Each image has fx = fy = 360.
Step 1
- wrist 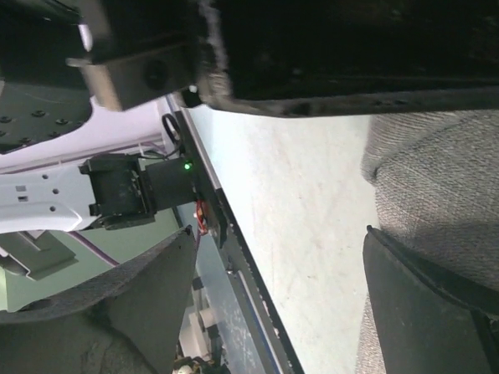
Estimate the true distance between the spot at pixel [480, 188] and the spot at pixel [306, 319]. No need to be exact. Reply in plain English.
Measured point to point, the spot at pixel [480, 188] and the spot at pixel [306, 319] are 8 in apart.
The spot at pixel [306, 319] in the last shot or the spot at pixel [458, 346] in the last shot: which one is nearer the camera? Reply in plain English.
Of the spot at pixel [306, 319] in the last shot and the spot at pixel [458, 346] in the last shot, nearest the camera position is the spot at pixel [458, 346] in the last shot.
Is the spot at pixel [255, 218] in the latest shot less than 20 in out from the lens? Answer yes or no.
yes
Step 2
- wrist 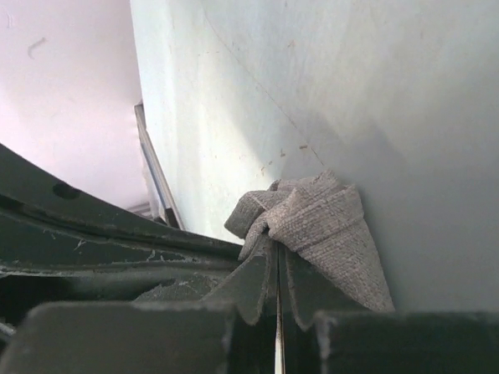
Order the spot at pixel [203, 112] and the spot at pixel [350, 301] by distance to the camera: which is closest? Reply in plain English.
From the camera's viewpoint, the closer of the spot at pixel [203, 112] and the spot at pixel [350, 301] is the spot at pixel [350, 301].
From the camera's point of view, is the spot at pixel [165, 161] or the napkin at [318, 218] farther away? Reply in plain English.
Given the napkin at [318, 218] and the spot at pixel [165, 161], the farther one from the lens is the spot at pixel [165, 161].
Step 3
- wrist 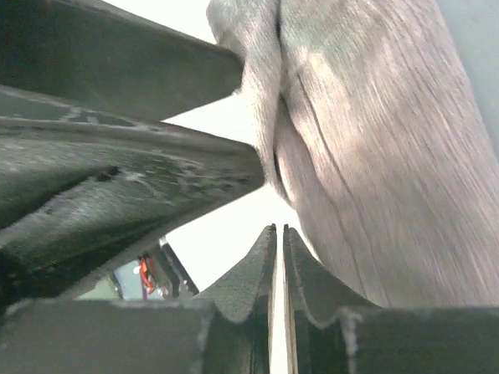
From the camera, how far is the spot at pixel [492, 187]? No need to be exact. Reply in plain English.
Seen from the camera, the spot at pixel [492, 187] lies at a depth of 4 in.
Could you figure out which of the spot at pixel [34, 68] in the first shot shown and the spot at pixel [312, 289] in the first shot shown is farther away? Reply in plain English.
Of the spot at pixel [34, 68] in the first shot shown and the spot at pixel [312, 289] in the first shot shown, the camera is farther from the spot at pixel [312, 289] in the first shot shown.
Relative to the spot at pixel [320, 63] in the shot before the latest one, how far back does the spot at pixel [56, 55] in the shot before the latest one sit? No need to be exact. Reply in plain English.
The additional distance from the camera to the spot at pixel [56, 55] in the shot before the latest one, beyond the spot at pixel [320, 63] in the shot before the latest one, is 16 in.
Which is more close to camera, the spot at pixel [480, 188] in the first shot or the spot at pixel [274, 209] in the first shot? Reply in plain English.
Looking at the spot at pixel [480, 188] in the first shot and the spot at pixel [274, 209] in the first shot, what sits nearer the lens is the spot at pixel [480, 188] in the first shot.
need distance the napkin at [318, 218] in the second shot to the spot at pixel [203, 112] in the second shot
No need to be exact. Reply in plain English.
The distance from the napkin at [318, 218] in the second shot to the spot at pixel [203, 112] in the second shot is 7 in.
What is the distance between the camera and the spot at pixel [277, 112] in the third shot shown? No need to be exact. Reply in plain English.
From where the picture was taken, the spot at pixel [277, 112] in the third shot shown is about 5 in away.
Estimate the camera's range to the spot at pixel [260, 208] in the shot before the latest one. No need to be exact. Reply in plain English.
Along the camera's viewing axis, the spot at pixel [260, 208] in the shot before the latest one is 5 in out.
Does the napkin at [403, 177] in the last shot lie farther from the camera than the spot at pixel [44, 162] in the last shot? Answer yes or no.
yes
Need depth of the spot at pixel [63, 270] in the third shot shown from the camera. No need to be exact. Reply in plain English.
Looking through the camera, the spot at pixel [63, 270] in the third shot shown is about 4 in away.
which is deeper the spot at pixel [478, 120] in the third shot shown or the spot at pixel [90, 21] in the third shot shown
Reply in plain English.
When the spot at pixel [478, 120] in the third shot shown and the spot at pixel [90, 21] in the third shot shown are compared by camera distance, the farther is the spot at pixel [90, 21] in the third shot shown.
